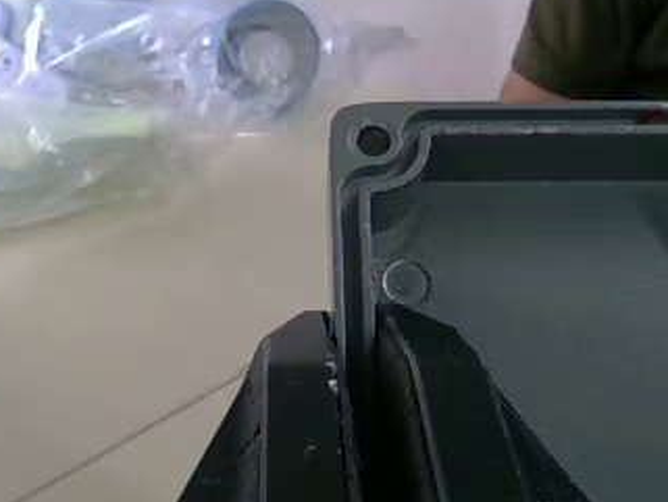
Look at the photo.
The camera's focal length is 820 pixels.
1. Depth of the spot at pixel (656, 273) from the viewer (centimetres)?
~11.1 cm
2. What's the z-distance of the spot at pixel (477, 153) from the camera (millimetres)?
~106 mm
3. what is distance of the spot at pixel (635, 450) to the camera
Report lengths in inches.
~4.1 in
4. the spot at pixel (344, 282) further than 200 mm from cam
no
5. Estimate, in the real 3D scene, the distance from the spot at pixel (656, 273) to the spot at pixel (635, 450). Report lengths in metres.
~0.023 m
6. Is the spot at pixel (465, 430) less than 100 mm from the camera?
yes
